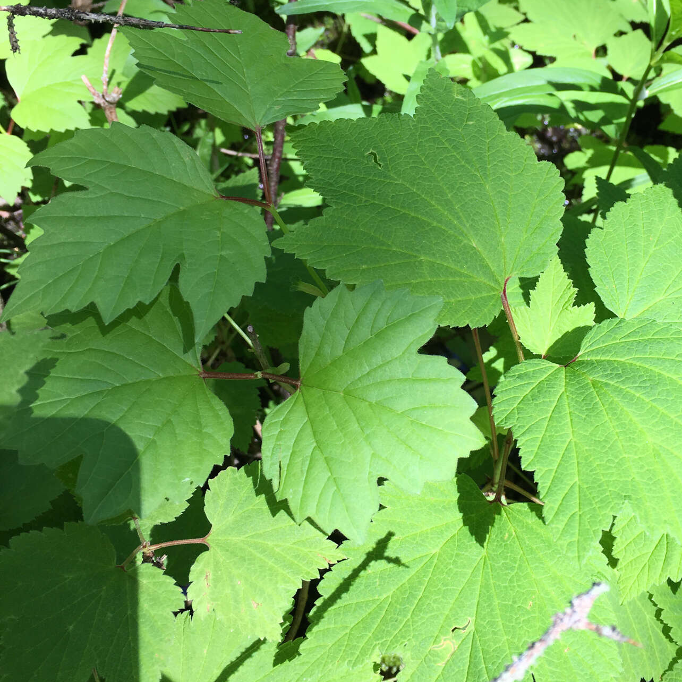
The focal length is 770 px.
Question: Distance of the leaf stem near [486, 394] from the lens? (in inches) Digits only.
Answer: 10

Question: What distance separates the maple-like leaf near [467, 621] from the camera? (in inches) Digits only.
Answer: 9

Question: What is the distance between the maple-like leaf near [467, 621] and pixel [673, 422], measured point to point? (in inches) Digits only.
Answer: 3

Question: In this picture, how far from the camera is pixel [394, 585]? (in inches) Digits only.
Answer: 9

Question: Q: distance between the leaf stem near [486, 394] and pixel [122, 173]? (in inches) Digits only.
Answer: 5

